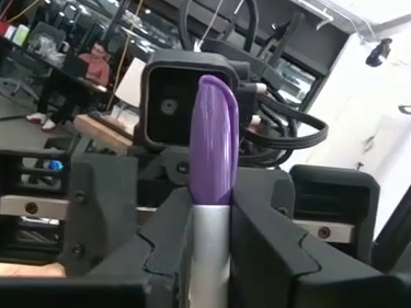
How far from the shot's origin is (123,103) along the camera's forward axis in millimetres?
2239

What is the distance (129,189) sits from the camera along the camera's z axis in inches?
5.89

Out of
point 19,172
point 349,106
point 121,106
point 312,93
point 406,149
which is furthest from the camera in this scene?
point 312,93

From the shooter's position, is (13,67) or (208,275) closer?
(208,275)

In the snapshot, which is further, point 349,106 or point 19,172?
point 349,106

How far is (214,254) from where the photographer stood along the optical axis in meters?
0.09

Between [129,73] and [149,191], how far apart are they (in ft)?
6.58

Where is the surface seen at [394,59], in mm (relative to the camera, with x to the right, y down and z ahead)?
(2119, -1067, 4117)

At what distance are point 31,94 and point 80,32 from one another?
43.64 inches

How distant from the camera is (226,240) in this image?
9.4cm

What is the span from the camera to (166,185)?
7.04 inches

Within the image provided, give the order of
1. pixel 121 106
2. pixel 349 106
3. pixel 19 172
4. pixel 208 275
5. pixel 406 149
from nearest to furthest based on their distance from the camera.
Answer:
pixel 208 275
pixel 19 172
pixel 121 106
pixel 406 149
pixel 349 106

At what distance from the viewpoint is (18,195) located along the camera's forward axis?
0.17 m

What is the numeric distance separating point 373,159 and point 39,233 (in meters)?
4.35

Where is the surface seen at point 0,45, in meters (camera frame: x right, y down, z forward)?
(-2.514, -1.330, 4.123)

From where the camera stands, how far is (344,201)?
186mm

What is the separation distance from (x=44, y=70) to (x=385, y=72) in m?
4.11

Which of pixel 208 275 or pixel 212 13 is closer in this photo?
pixel 208 275

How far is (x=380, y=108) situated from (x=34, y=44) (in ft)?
13.38

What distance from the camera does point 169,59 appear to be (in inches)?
6.98

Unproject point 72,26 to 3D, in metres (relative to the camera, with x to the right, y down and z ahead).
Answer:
(-1.641, -1.571, 4.226)

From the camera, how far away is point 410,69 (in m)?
4.05

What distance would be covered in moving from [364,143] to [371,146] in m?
0.07
